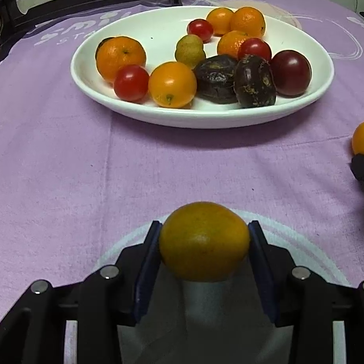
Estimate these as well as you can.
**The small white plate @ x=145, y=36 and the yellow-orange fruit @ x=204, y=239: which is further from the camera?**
the small white plate

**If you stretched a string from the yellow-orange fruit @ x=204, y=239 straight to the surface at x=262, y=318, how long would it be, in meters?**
0.056 meters

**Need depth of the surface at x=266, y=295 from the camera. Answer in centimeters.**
7.5 centimeters

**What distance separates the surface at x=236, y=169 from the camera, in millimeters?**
153 millimeters

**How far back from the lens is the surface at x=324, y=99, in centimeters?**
19.4 centimeters

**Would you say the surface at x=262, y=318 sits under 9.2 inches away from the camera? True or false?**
true

